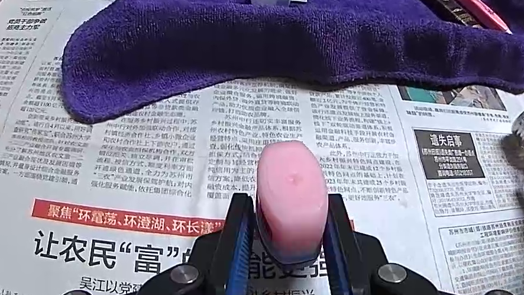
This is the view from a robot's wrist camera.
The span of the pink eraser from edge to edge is 19 mm.
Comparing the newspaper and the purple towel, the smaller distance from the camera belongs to the newspaper.
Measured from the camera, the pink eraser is 95 mm away.
